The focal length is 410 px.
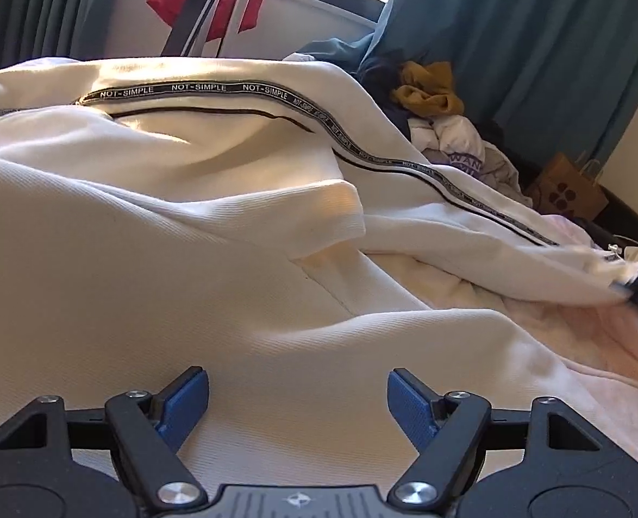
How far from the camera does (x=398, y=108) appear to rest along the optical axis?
1.101 metres

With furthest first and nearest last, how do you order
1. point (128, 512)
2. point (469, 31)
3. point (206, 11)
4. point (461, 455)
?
point (469, 31)
point (206, 11)
point (461, 455)
point (128, 512)

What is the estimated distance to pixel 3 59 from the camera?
1065mm

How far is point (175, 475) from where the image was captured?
62mm

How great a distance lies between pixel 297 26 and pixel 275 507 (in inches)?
60.26

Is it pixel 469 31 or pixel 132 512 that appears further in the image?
pixel 469 31

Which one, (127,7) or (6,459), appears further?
(127,7)

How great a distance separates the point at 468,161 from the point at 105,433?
1.135 meters

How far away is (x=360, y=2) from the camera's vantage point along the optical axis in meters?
1.361

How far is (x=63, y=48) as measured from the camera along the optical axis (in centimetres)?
112.7

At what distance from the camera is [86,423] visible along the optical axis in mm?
81

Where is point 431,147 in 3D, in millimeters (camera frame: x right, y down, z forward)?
(311, -309, 1068)

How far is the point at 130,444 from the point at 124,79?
285 millimetres

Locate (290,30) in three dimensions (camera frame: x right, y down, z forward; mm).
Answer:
(-95, -831, 1305)

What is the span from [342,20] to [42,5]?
3.740ft

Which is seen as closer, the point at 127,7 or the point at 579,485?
the point at 579,485

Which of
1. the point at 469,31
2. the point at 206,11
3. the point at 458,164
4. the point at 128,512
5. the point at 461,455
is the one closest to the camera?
the point at 128,512

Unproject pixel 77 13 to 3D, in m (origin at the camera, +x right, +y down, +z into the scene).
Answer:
(-0.840, -0.890, 1.058)

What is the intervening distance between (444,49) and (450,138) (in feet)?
1.795

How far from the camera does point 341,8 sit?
1349 millimetres

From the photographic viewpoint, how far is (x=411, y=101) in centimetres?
108.7

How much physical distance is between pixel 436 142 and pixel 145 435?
1.127 m

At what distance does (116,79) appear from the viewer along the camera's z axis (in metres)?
0.264
